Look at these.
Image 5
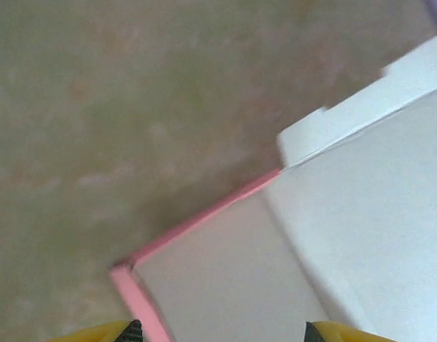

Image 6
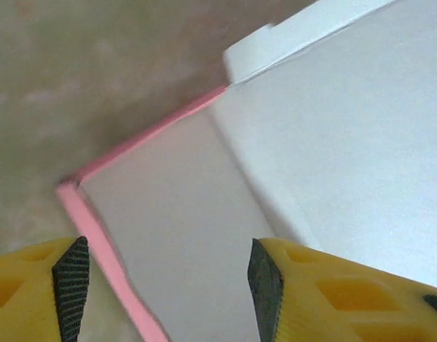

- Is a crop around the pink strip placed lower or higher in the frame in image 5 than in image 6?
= lower
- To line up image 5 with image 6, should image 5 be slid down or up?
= up
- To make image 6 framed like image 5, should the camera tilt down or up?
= up
